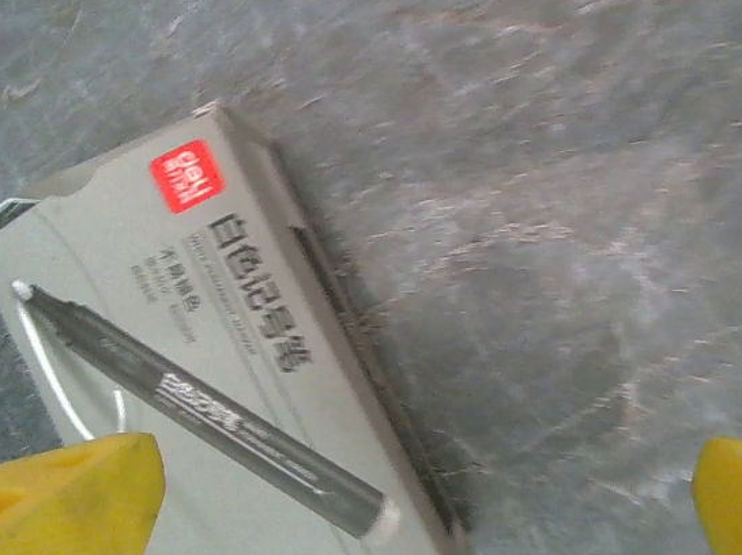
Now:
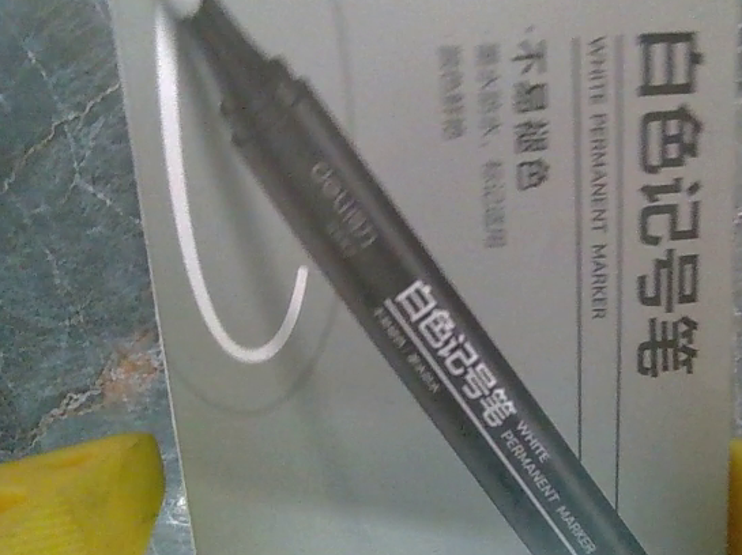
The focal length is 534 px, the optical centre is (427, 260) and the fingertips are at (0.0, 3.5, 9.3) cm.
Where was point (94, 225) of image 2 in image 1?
[30, 393]
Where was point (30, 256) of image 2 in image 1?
out of view
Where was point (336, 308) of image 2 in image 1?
[139, 403]
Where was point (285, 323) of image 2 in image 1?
[120, 422]
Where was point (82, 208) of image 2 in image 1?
[22, 384]
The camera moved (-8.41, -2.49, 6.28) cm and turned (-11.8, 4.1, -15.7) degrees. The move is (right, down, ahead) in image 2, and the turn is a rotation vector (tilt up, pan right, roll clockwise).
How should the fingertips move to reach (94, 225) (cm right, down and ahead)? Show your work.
Same point in image 1: (30, 393)
Lens distortion: small
Corrected for the turn = (30, 393) rotated by (11.8, -4.1, 15.7) degrees = (-36, 164)
Shift in x = -36 − 94 = -130 px
Pixels from centre = -36 − 427 = -463 px
Depth = (focal length × move right − pixels from centre × move ahead) / shift = (534 × (-8.41) − (-463) × 6.28) / (-130) = (-4490.94 − (-2907.64)) / (-130) = -1583.3 / (-130) = 12.2 cm
Right of the camera = (x − centre x) × depth / focal length = (94 − 427) × 12.2 / 534 = -7.6 cm
Down from the camera = (y − centre y) × depth / focal length = (225 − 260) × 12.2 / 534 = -0.8 cm
Offset = (right, down, depth) − fingertips = (-7.6, -0.8, 12.2) − (0.0, 3.5, 9.3) = (-7.6, -4.3, 2.9) cm
Between the fingers? no
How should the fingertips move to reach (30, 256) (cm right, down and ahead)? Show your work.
Same point in image 1: out of view, so can't triangulate
Depth by eye ≈ 11.8 cm
Right of the camera = (x − centre x) × depth / focal length = (30 − 427) × 11.8 / 534 = -8.8 cm
Down from the camera = (y − centre y) × depth / focal length = (256 − 260) × 11.8 / 534 = -0.1 cm
Offset = (right, down, depth) − fingertips = (-8.8, -0.1, 11.8) − (0.0, 3.5, 9.3) = (-8.8, -3.6, 2.5) cm
Between the fingers? no
